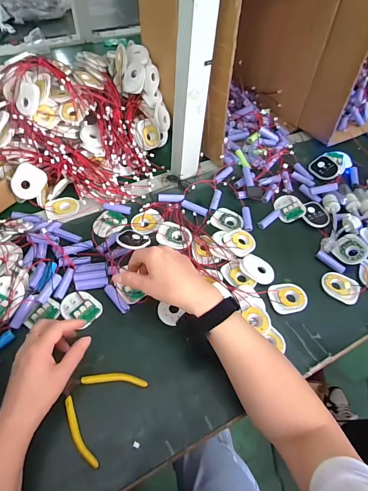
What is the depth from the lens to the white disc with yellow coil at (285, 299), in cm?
50.6
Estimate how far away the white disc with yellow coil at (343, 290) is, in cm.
52.2
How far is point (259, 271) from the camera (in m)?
0.525
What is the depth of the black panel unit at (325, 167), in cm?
69.0
